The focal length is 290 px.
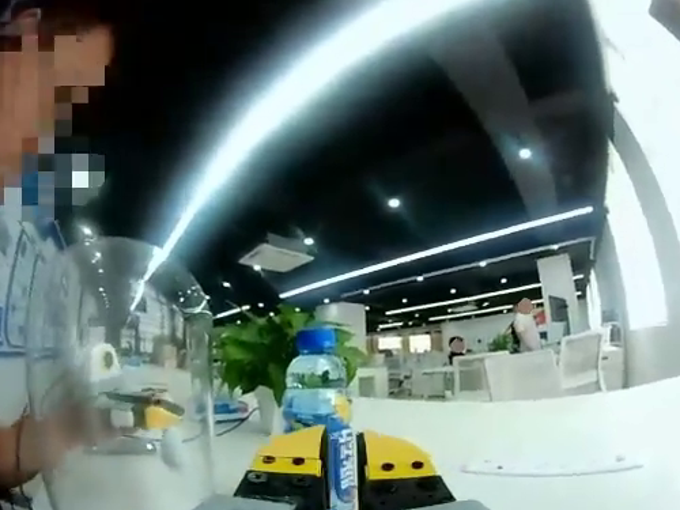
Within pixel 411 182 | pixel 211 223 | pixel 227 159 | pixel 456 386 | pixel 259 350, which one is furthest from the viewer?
pixel 211 223

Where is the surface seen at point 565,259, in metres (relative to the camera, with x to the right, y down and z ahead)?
(4.272, -0.073, 4.270)

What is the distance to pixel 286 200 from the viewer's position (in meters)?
3.346

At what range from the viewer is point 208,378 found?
0.559ft

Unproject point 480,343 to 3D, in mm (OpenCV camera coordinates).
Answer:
(2524, 1528, 4530)

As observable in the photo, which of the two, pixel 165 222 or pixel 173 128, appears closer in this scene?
pixel 173 128

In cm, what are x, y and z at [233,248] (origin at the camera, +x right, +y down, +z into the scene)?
(-163.1, -13.3, 420.4)

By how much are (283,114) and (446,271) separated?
3.737 meters

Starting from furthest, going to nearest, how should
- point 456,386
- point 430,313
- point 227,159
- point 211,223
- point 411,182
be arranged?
point 430,313
point 211,223
point 411,182
point 227,159
point 456,386

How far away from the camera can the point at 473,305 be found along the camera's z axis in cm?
488.0

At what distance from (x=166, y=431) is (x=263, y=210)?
3506mm

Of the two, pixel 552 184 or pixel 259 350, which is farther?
pixel 552 184

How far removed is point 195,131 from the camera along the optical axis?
223.4cm

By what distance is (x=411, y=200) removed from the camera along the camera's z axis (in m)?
3.319

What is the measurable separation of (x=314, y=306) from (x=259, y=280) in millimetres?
1229

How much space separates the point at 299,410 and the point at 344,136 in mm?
2629

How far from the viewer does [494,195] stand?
309.2 centimetres

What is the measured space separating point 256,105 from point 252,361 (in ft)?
7.230

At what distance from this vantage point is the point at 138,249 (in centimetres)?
15.0

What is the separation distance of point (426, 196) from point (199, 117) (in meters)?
2.555

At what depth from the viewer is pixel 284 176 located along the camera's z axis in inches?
117.52

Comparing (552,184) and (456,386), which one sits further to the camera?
(552,184)

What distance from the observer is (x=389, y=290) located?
17.428ft
